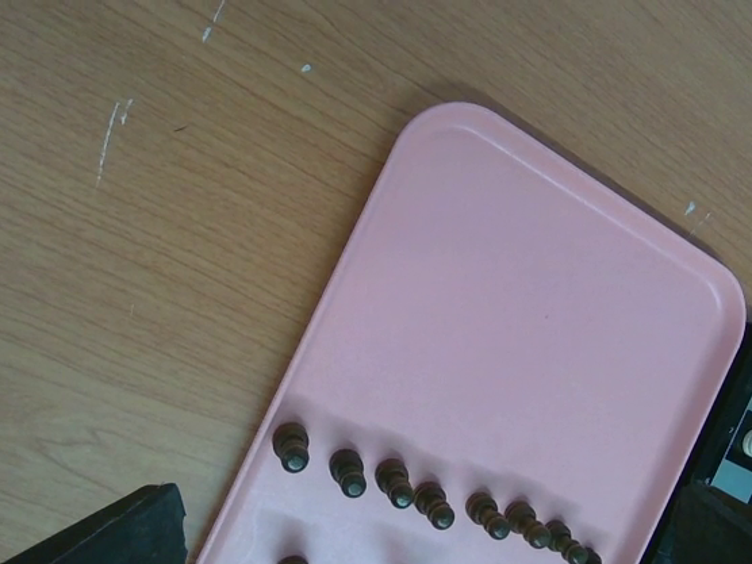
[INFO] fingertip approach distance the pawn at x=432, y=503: 0.118 m.
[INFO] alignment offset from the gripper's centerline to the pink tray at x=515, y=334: Right by 0.044 m, down by 0.044 m.
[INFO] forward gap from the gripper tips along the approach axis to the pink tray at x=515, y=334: 0.168 m.
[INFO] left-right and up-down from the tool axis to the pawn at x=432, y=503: Right by 0.002 m, down by 0.107 m.
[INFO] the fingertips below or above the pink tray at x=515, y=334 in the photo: Below.
